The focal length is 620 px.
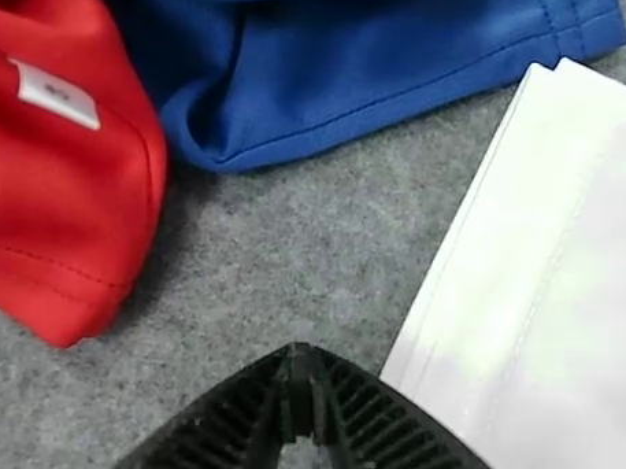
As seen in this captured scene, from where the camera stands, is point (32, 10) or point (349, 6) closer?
point (32, 10)

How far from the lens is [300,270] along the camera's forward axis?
0.155 m

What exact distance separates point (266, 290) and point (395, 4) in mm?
78

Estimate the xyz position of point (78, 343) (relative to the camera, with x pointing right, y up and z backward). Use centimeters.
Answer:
(-5.8, -2.7, -15.5)

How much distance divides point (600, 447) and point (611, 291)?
3.5 centimetres

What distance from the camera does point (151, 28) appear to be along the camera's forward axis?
6.21 inches

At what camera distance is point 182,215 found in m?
0.159

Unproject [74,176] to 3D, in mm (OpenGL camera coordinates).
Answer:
(-50, 12, -135)

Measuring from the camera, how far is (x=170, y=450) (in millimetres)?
95

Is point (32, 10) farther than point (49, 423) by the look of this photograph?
No

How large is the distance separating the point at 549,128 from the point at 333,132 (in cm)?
5.4

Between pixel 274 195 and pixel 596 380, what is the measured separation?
0.087m

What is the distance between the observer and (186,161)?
0.148 m

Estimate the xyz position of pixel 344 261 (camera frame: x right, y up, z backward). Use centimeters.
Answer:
(0.8, -0.7, -15.5)

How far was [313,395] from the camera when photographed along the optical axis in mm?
117

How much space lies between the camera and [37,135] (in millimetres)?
130

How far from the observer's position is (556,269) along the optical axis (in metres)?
0.144

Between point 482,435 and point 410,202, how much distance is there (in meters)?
0.058

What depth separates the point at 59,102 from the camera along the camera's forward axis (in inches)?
4.64

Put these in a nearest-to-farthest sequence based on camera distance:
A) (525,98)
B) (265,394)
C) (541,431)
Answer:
(265,394), (541,431), (525,98)

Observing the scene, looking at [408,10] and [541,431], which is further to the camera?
[408,10]

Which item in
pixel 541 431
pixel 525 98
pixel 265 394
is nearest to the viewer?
pixel 265 394

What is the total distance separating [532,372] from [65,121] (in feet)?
0.373
